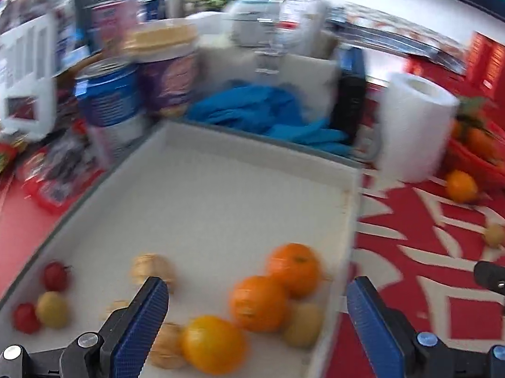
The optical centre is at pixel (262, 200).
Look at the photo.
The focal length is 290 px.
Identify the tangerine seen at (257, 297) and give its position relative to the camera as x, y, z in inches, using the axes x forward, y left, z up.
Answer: [6.2, 0.0, -2.0]
